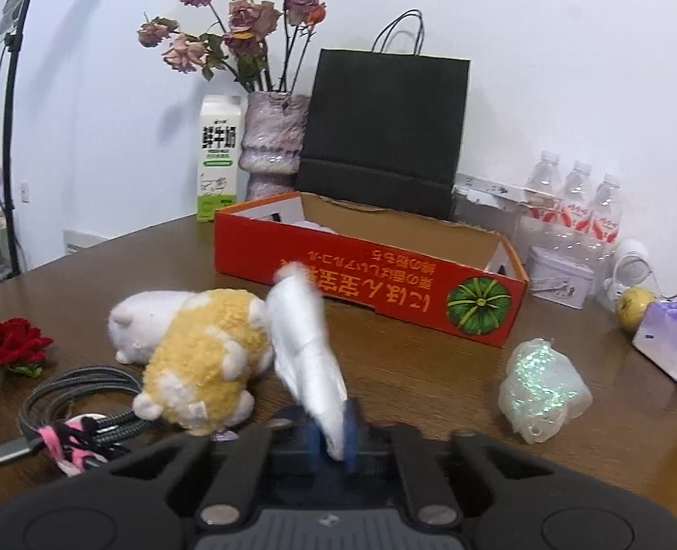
Given the orange box located at [370, 284] and the black bag located at [384, 130], return the one closer to the camera.

Looking at the orange box located at [370, 284] and the black bag located at [384, 130], what sits nearer the lens is the orange box.

Looking at this photo, is the crinkled pouch located at [543, 388] farther from the camera than point [442, 157]?

no

distance camera the plush toy located at [201, 354]

Looking through the camera, the plush toy located at [201, 354] is about 17.1 centimeters away.

Guess how far point [98, 330] is from the lens.

Looking through the camera, point [98, 330] is about 26.1 centimeters away.

What's the camera depth reading for point [470, 52]?

Point [470, 52] has a depth from the camera of 54.1 centimeters.

distance from camera to point [216, 101]?

As far as I can tell, point [216, 101] is 58.3 centimeters from the camera.

Give me the depth of point [267, 109].

The distance between the lens and point [267, 109] is 56.8 centimeters.

I want the one farther from the camera, point [206, 69] or point [130, 343].

Looking at point [206, 69] and point [130, 343], the one further back is point [206, 69].

